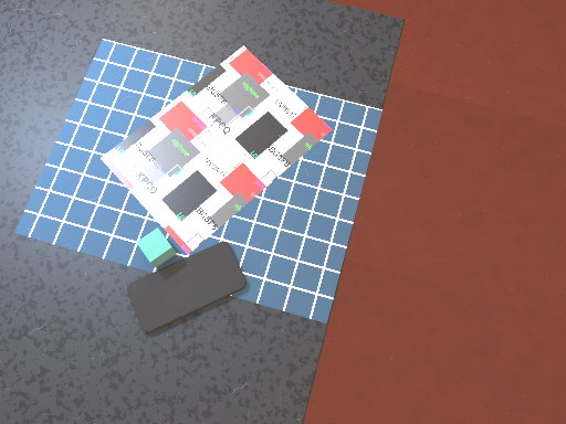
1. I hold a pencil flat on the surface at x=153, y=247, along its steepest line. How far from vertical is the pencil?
90°
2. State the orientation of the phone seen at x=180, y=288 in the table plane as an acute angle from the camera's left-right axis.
25°
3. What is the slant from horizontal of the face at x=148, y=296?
0°
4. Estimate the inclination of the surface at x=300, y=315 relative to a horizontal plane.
2°
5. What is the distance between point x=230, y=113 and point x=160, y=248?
25 cm
